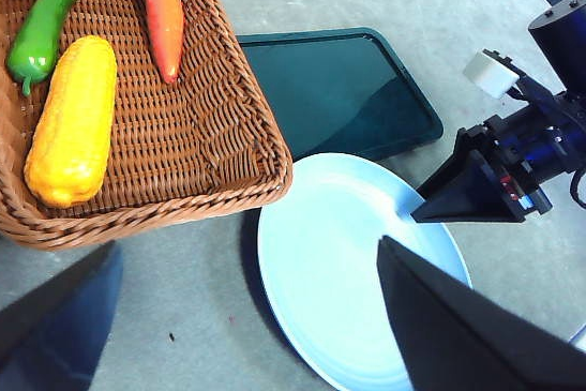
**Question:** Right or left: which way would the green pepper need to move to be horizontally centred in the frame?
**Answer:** right

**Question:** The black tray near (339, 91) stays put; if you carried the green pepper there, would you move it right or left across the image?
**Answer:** right

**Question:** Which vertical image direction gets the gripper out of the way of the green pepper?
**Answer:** down

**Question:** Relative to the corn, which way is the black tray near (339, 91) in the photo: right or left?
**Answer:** right

